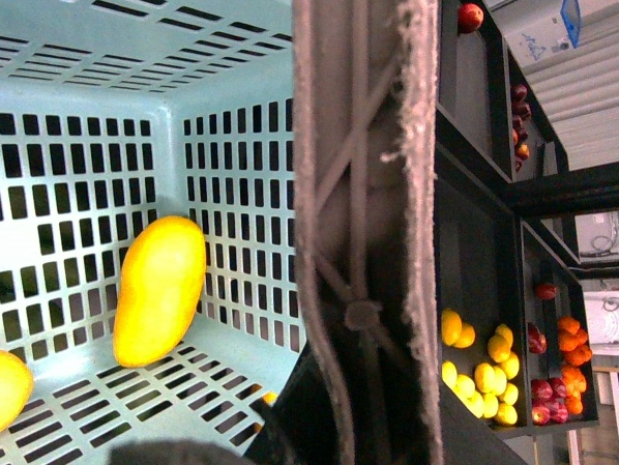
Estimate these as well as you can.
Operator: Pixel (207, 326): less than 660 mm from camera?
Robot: yep
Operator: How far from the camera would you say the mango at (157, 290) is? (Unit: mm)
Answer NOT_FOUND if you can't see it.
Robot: 299 mm
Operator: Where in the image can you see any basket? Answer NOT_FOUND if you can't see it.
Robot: (229, 176)
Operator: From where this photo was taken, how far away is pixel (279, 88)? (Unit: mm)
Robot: 266 mm
